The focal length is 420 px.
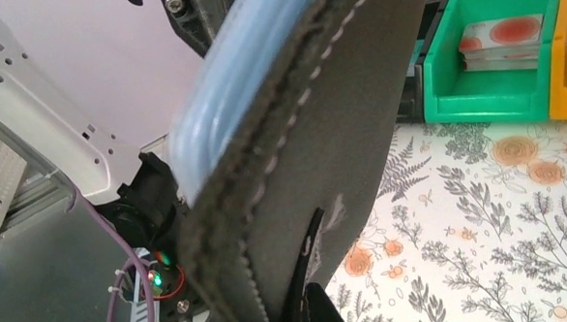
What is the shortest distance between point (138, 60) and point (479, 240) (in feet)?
1.900

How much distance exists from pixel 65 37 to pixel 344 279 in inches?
22.16

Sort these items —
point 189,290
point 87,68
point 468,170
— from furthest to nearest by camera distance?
1. point 87,68
2. point 189,290
3. point 468,170

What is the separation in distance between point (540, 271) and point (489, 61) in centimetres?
27.3

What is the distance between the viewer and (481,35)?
0.520 m

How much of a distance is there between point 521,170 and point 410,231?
0.124 m

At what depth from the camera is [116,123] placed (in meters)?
0.760

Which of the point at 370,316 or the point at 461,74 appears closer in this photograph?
the point at 370,316

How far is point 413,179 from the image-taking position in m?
0.468

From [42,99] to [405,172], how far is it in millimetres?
383

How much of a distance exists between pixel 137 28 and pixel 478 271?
589mm

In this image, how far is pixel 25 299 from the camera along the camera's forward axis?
2.076 feet

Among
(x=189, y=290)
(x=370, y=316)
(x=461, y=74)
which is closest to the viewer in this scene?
(x=370, y=316)

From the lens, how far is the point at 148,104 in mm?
749

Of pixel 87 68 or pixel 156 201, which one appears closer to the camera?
pixel 156 201

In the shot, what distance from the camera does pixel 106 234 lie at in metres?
0.654

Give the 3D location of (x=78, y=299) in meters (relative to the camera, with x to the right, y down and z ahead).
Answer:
(-0.288, 0.194, 0.575)

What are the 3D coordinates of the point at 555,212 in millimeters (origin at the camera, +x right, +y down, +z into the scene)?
(242, 46, 373)

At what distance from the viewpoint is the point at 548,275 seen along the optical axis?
0.342 metres

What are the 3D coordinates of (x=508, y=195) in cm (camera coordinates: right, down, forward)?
(21.6, 3.3, 40.4)

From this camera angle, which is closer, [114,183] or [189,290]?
[114,183]

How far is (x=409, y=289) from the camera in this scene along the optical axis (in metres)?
0.385

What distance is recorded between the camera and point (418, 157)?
48.6 centimetres
